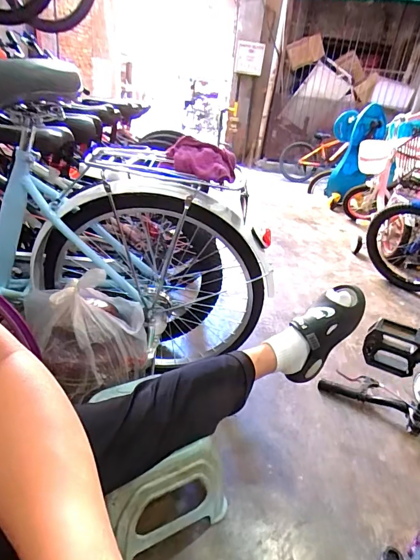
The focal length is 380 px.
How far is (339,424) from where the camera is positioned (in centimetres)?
106.2

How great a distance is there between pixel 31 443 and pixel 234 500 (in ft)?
2.348

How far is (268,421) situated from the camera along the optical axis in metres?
1.034

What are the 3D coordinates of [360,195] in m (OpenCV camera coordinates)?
(1.060, -0.599, 2.654)

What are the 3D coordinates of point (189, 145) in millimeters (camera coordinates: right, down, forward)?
(-45, -294, 821)

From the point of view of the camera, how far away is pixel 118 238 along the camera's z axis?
97.2 cm

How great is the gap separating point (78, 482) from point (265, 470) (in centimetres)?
76.3

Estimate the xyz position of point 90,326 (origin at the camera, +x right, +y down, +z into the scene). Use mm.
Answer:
(-250, 98, 791)

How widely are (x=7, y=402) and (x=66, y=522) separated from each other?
0.097m

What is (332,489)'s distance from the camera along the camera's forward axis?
0.876 m

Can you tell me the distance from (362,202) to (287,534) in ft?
7.765

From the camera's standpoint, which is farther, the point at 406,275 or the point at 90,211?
the point at 406,275

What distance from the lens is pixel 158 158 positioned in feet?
2.784

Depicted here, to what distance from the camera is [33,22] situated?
2.067 m

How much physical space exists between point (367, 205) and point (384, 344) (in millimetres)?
2202

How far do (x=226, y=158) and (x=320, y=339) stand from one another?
457 millimetres

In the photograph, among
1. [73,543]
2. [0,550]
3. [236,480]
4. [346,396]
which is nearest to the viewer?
[73,543]

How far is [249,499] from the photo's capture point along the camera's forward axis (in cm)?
85.1

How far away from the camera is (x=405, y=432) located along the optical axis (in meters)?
1.064

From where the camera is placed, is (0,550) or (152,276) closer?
(0,550)

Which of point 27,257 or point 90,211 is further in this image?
point 27,257

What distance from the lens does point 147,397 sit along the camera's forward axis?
0.663 metres

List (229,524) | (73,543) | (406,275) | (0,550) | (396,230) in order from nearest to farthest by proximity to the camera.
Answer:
1. (73,543)
2. (0,550)
3. (229,524)
4. (406,275)
5. (396,230)
